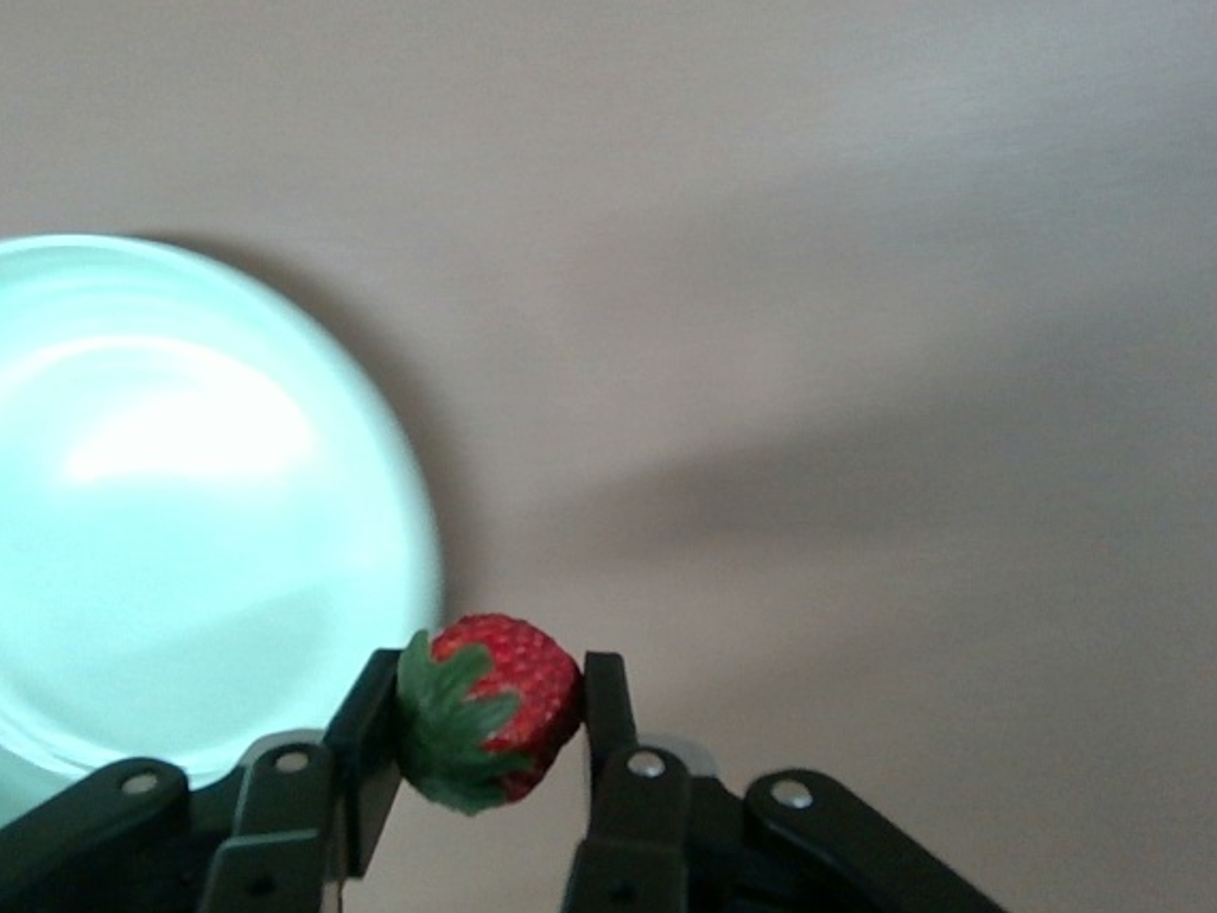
Quick check: width of the red strawberry? No need to be exact. Reply in plain English.
Edge to edge, the red strawberry spans 3 centimetres.
Please determine how far apart the red strawberry at (490, 706) and the plate at (93, 514) are. No need to be exact. Reply in plain English.
The estimated distance from the plate to the red strawberry is 19 centimetres.
Looking at this photo, is the red strawberry or the plate farther from where the picture was taken? Reply in plain English.
In this photo, of the red strawberry and the plate, the more distant one is the plate.
